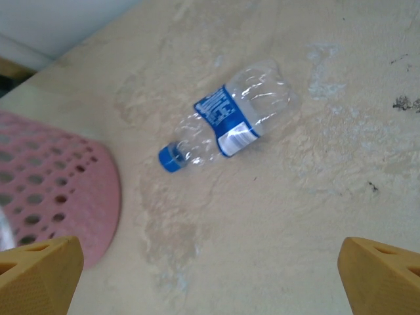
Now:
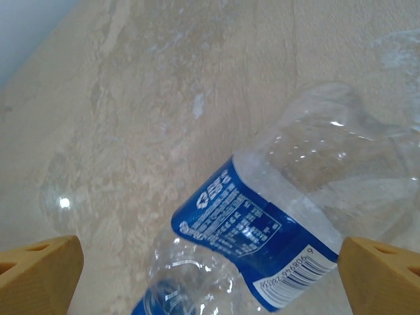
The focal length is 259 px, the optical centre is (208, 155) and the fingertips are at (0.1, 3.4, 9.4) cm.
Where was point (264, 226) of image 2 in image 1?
[228, 108]
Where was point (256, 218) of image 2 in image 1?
[226, 104]
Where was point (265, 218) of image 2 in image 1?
[229, 105]
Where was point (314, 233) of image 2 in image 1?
[246, 116]
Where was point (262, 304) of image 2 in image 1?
[221, 151]
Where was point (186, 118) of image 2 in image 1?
[209, 66]
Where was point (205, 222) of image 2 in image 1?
[207, 103]
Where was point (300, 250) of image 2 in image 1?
[239, 122]
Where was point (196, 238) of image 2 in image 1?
[201, 112]
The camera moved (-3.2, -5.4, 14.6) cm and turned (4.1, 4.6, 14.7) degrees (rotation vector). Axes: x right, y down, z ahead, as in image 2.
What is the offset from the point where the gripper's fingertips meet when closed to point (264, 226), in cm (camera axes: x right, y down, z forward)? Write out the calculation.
Same point in image 1: (228, 108)
Lens distortion: small
Corrected for the turn = (228, 108) rotated by (-4.1, -4.6, -14.7) degrees = (197, 126)
Parallax in y = 126 − 226 = -100 px
Pixels from centre = 126 − 155 = -29 px
Depth = (focal length × move down − pixels from centre × move ahead) / parallax = (259 × (-5.4) − (-29) × 14.6) / (-100) = (-1398.6 − (-423.4)) / (-100) = -975.2 / (-100) = 9.8 cm
Right of the camera = (x − centre x) × depth / focal length = (264 − 208) × 9.8 / 259 = 2.1 cm
Down from the camera = (y − centre y) × depth / focal length = (226 − 155) × 9.8 / 259 = 2.7 cm
From the fingertips = (right, down, depth) − fingertips = (2.1, 2.7, 9.8) − (0.1, 3.4, 9.4) = (2.0, -0.7, 0.4) cm
Would the fingertips close on that exact spot? maybe
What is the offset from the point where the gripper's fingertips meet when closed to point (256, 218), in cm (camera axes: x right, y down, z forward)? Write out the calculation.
Same point in image 1: (226, 104)
Lens distortion: small
Corrected for the turn = (226, 104) rotated by (-4.1, -4.6, -14.7) degrees = (194, 123)
Parallax in y = 123 − 218 = -95 px
Pixels from centre = 123 − 155 = -32 px
Depth = (focal length × move down − pixels from centre × move ahead) / parallax = (259 × (-5.4) − (-32) × 14.6) / (-95) = (-1398.6 − (-467.2)) / (-95) = -931.4 / (-95) = 9.8 cm
Right of the camera = (x − centre x) × depth / focal length = (256 − 208) × 9.8 / 259 = 1.8 cm
Down from the camera = (y − centre y) × depth / focal length = (218 − 155) × 9.8 / 259 = 2.4 cm
From the fingertips = (right, down, depth) − fingertips = (1.8, 2.4, 9.8) − (0.1, 3.4, 9.4) = (1.7, -1.0, 0.4) cm
Would the fingertips close on that exact spot? maybe
